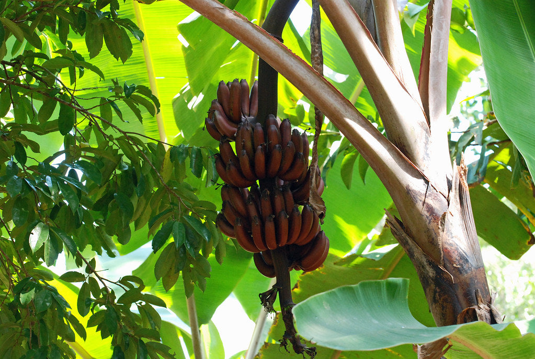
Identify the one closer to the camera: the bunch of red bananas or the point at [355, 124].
The point at [355, 124]

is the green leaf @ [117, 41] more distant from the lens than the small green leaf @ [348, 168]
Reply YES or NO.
NO

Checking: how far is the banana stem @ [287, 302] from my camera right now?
2.07 m

